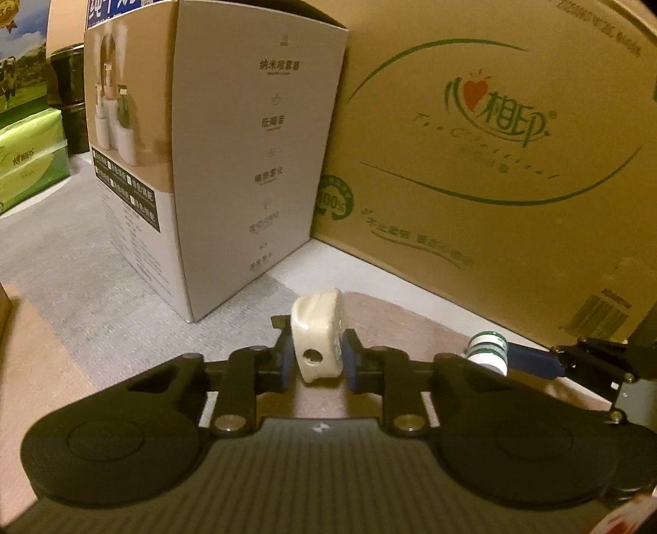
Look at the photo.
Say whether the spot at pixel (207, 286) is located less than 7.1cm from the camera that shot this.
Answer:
no
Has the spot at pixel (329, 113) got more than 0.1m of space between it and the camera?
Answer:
yes
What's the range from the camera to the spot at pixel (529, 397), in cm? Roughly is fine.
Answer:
6cm
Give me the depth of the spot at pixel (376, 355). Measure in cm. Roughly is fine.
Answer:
10cm
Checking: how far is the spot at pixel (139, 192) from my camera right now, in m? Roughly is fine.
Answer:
0.14m
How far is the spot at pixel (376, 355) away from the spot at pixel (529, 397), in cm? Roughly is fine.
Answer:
6cm
